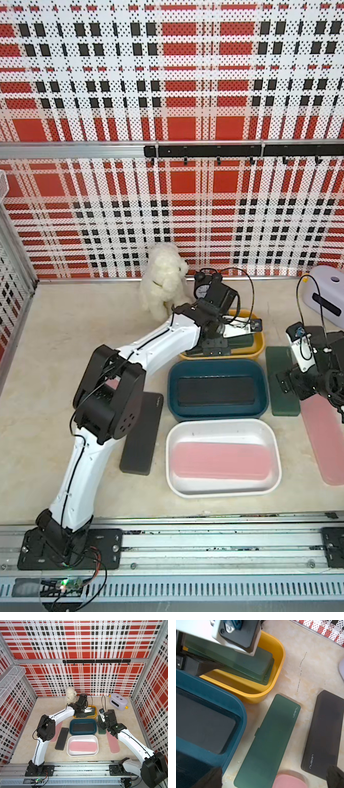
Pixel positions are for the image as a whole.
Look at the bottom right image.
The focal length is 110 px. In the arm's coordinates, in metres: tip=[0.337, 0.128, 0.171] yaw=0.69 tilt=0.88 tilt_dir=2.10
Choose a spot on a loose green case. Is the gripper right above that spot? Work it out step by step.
Loose green case: pixel (268, 745)
Spot straight below the gripper: (260, 769)
Gap right in the image ≈ 0.013 m
Gap up in the image ≈ 0.042 m
Image right, in the arm's axes = (cos(yaw), sin(yaw)) = (cos(0.69), sin(0.69)) = (0.771, 0.637)
Image up, in the arm's axes = (-sin(yaw), cos(yaw)) = (-0.637, 0.771)
Move = gap right × image right + gap up × image up = 0.013 × (0.771, 0.637) + 0.042 × (-0.637, 0.771) = (-0.017, 0.041) m
Goal = tip + move = (0.337, 0.128) + (-0.017, 0.041) = (0.320, 0.169) m
Distance to move = √((-0.017)² + 0.041²) = 0.044 m
Lined up (within 0.02 m)? 0.044 ≥ 0.02, so no
